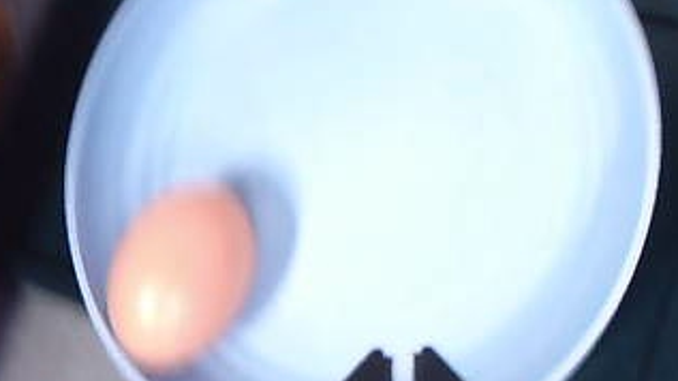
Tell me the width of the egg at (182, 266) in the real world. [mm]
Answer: About 55 millimeters.
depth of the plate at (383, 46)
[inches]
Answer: I'd say 13 inches.
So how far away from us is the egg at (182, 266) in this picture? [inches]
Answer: I'd say 12 inches.
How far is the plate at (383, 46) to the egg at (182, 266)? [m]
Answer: It's about 0.10 meters.
